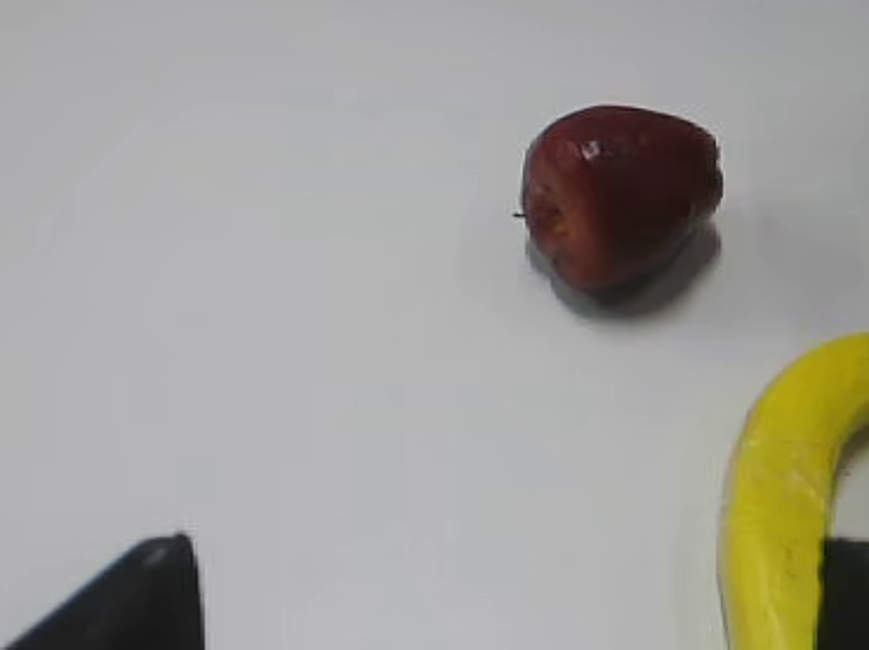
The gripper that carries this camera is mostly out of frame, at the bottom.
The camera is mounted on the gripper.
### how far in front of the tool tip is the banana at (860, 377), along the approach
28.0 cm

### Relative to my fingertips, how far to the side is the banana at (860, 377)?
right 13.0 cm

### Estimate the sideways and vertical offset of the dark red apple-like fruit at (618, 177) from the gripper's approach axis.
right 4.7 cm / down 3.5 cm

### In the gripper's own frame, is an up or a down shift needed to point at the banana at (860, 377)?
down

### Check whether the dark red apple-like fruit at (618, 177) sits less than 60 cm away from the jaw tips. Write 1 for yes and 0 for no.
1

